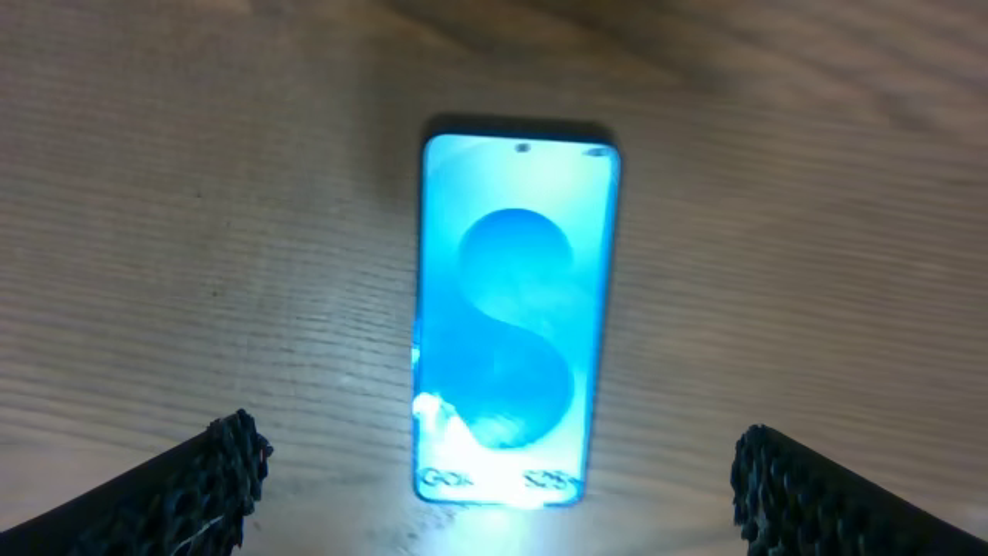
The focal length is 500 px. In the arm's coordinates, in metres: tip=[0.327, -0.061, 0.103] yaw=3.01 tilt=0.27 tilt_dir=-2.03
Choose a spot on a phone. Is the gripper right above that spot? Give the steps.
Phone: at (519, 309)
Spot straight below the gripper: (472, 310)
Error right in the picture ≈ 0.018 m
Error up in the picture ≈ 0.000 m
Picture right, in the arm's axes = (cos(yaw), sin(yaw)) = (cos(3.01), sin(3.01)) = (-0.991, 0.131)
Picture up, in the arm's axes = (-sin(yaw), cos(yaw)) = (-0.131, -0.991)
Move = error right × picture right + error up × picture up = 0.018 × (-0.991, 0.131) + 0.000 × (-0.131, -0.991) = (-0.018, 0.002) m
Target = tip + move = (0.327, -0.061) + (-0.018, 0.002) = (0.309, -0.059) m
Length of the move = √((-0.018)² + 0.002²) = 0.018 m
Lined up (within 0.02 m)? 0.018 < 0.02, so yes
